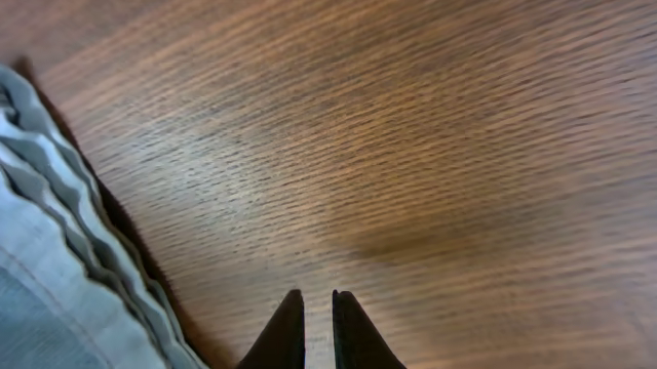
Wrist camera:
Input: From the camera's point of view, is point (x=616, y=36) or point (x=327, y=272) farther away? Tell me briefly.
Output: Farther: point (x=327, y=272)
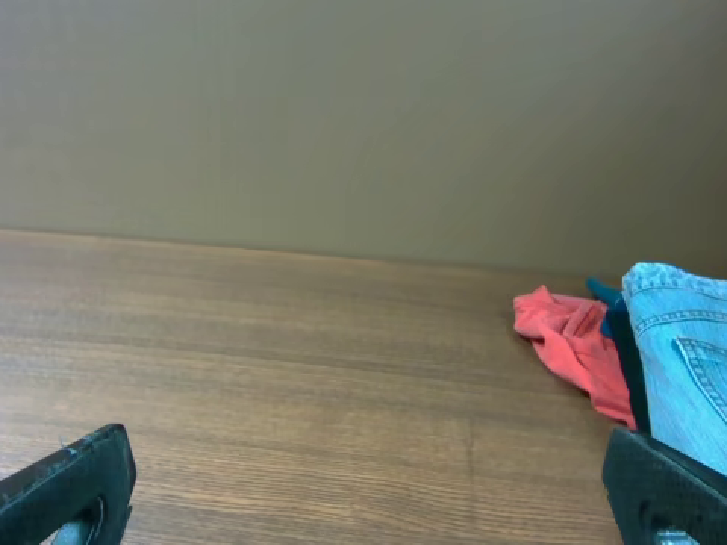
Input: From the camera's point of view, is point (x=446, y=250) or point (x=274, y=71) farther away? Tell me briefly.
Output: Farther: point (x=446, y=250)
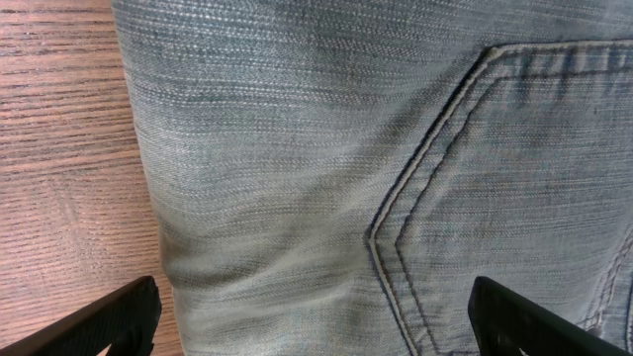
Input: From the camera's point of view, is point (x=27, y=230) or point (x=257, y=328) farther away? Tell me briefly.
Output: Farther: point (x=257, y=328)
